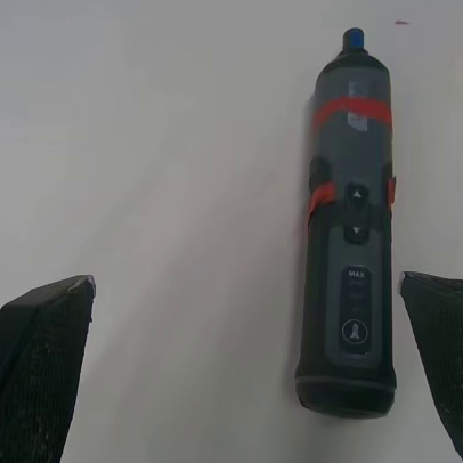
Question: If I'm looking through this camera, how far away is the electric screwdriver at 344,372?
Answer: 136mm.

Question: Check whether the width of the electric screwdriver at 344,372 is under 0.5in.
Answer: No.

